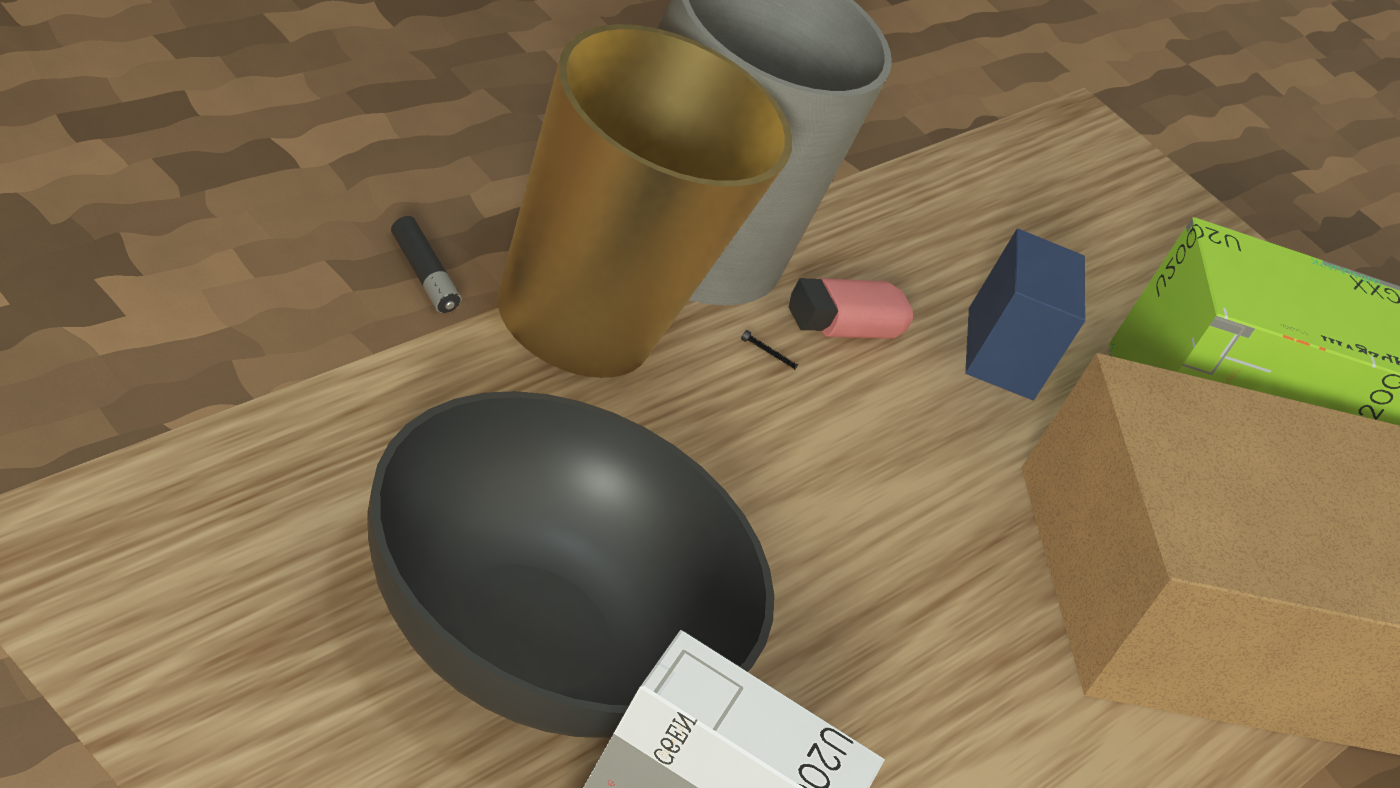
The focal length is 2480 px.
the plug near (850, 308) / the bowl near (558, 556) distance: 20.9 cm
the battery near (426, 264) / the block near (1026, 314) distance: 24.9 cm
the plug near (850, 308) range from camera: 101.0 cm
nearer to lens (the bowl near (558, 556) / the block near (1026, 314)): the bowl
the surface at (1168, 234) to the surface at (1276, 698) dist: 31.6 cm
